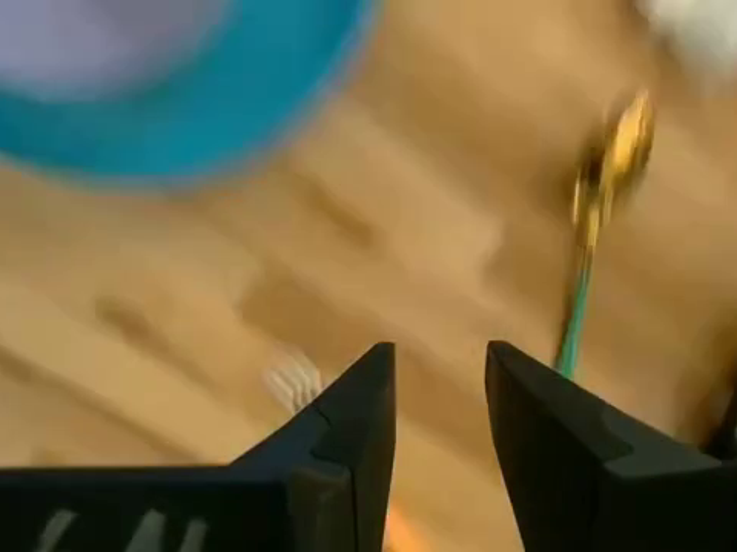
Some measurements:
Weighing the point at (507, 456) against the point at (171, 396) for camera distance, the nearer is the point at (507, 456).
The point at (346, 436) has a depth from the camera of 0.065 meters.
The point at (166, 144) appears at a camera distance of 0.255 meters.
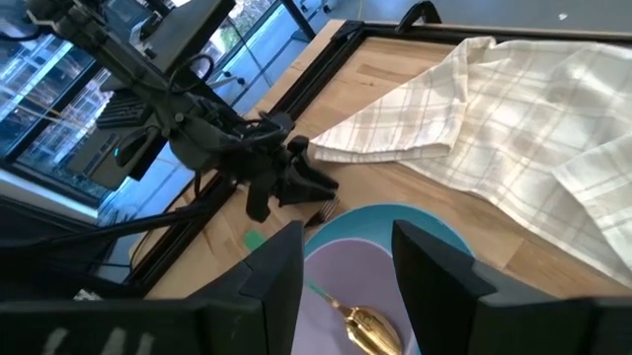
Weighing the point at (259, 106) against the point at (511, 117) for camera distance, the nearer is the point at (511, 117).
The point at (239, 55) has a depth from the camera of 3.396 meters.
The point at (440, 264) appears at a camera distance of 0.073 meters.
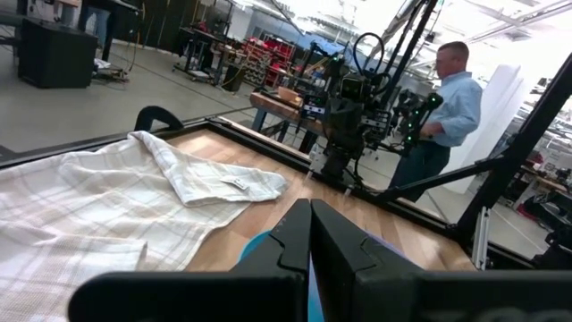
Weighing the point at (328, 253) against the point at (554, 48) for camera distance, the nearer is the point at (328, 253).
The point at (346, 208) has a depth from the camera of 0.663 meters.
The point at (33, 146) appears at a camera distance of 1.915 meters.
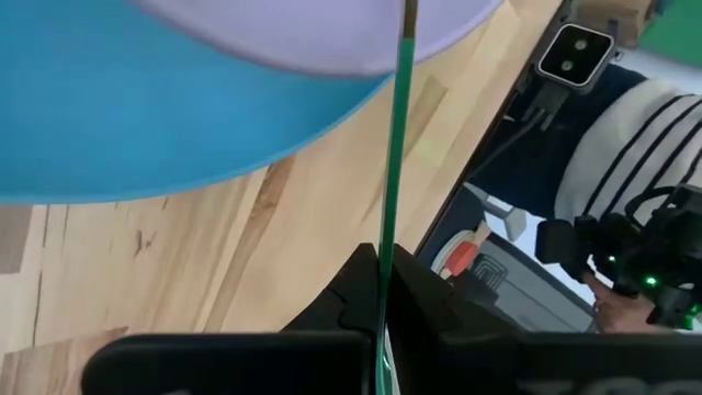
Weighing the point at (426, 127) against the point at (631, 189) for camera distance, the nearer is the point at (426, 127).
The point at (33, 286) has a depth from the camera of 0.132 meters.
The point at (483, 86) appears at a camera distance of 0.288 meters.
